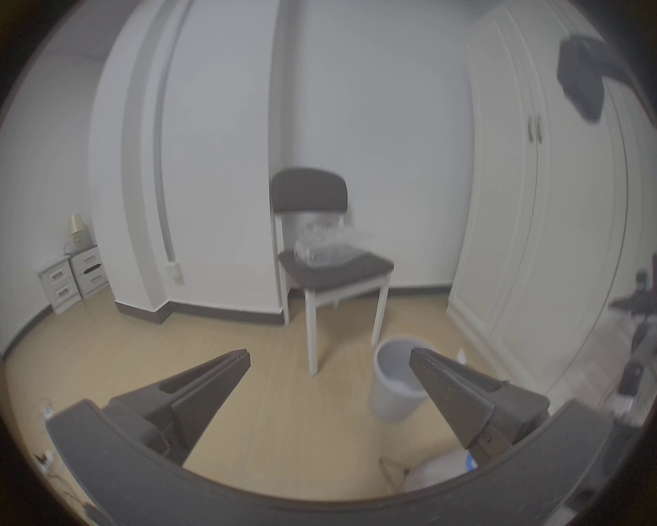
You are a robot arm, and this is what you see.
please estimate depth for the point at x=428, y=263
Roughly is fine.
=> 1158 millimeters
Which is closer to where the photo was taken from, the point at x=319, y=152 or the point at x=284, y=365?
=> The point at x=284, y=365
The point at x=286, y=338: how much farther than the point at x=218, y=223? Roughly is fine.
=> 113 millimeters
